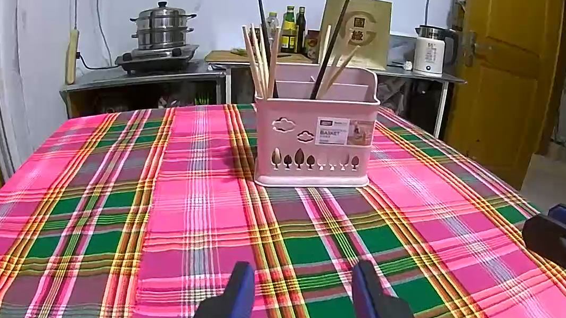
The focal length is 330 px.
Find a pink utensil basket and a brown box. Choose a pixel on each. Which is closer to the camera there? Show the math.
Pink utensil basket: pixel (310, 143), depth ≈ 38.3 cm
Brown box: pixel (366, 20), depth ≈ 120.5 cm
Compare the depths: 38.3 < 120.5
Closer to the camera: pink utensil basket
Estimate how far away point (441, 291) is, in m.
0.256
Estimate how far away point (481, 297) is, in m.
0.247
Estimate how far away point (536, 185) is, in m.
2.112
